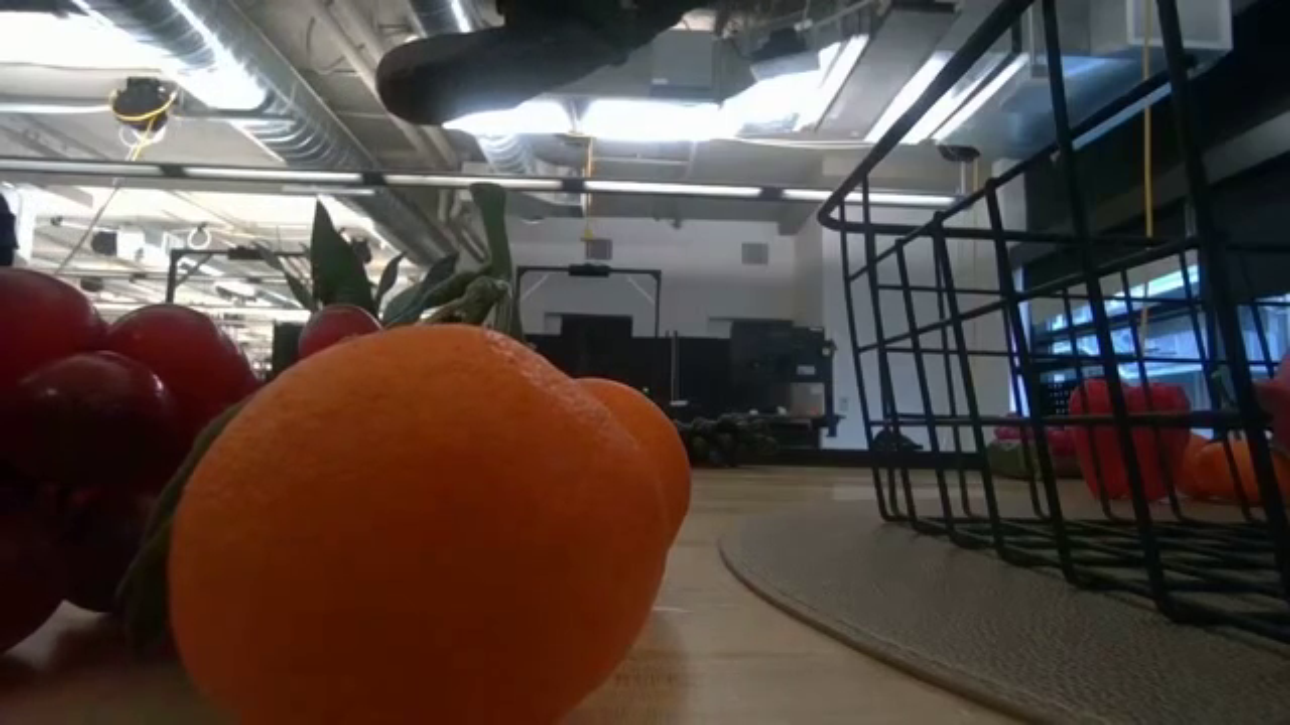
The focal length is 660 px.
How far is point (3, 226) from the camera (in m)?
0.396
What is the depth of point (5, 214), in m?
0.398
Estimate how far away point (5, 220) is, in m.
0.398
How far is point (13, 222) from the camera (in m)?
0.403
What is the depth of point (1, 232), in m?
0.394
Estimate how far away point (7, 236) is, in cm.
39.7
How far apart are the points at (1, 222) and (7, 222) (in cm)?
0.4
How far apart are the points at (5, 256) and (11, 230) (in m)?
0.016
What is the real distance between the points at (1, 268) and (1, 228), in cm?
2.4
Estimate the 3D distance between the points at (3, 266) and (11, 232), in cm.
2.1
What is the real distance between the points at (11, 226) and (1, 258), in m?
0.021
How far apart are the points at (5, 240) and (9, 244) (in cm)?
0.3
